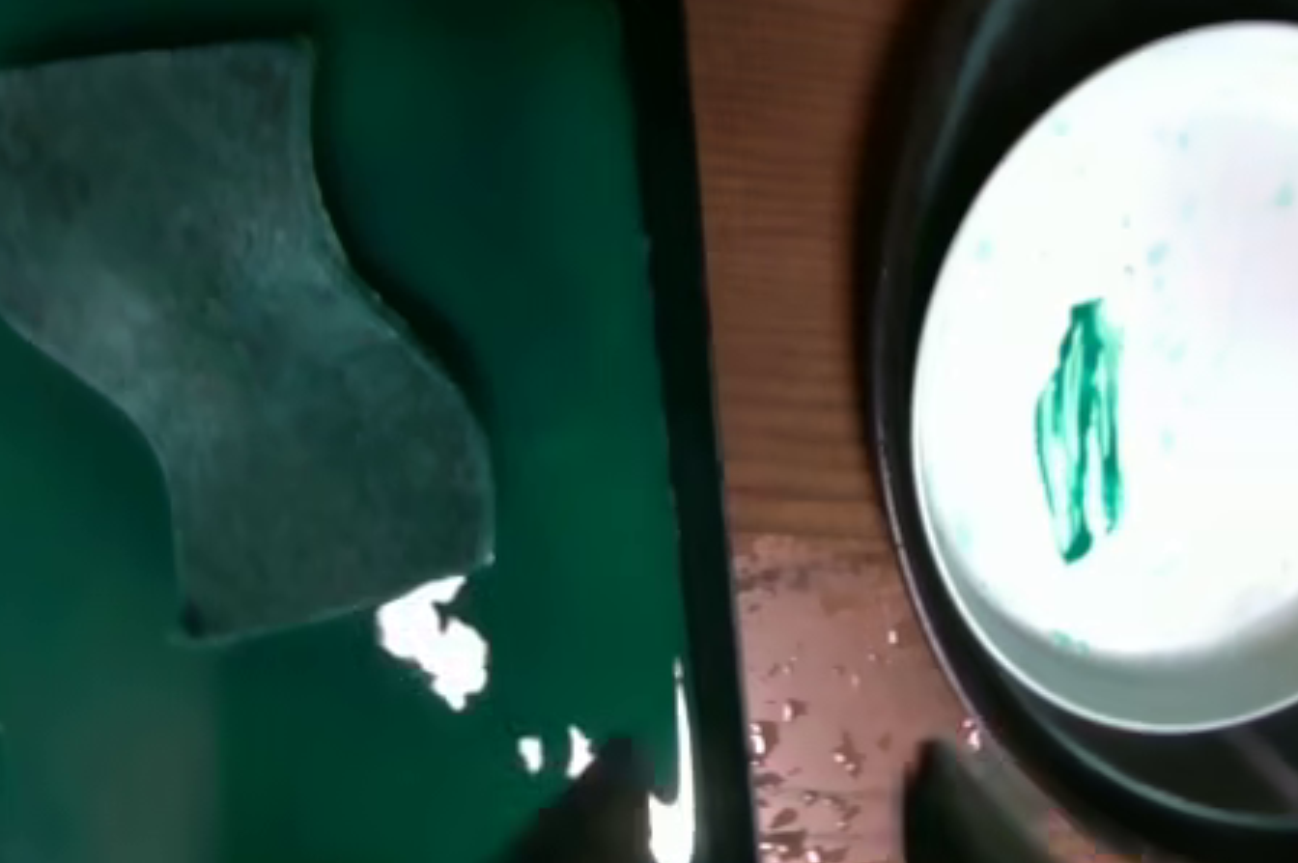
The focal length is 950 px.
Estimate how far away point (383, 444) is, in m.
0.20
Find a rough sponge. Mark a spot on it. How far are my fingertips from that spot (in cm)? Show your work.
Where the fingertips would meet: pixel (767, 784), depth ≈ 9.5 cm
Rough sponge: pixel (189, 334), depth ≈ 18.2 cm
Ahead = object depth - fingertip depth = 18.2 - 9.5 = 8.7 cm
Right of the fingertips ≈ -11.4 cm
Down from the fingertips ≈ -5.7 cm
Distance = √(ahead² + right² + down²) = √(8.7² + (-11.4)² + (-5.7)²) = 15.4 cm
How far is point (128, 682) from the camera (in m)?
0.22
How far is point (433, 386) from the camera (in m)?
0.20
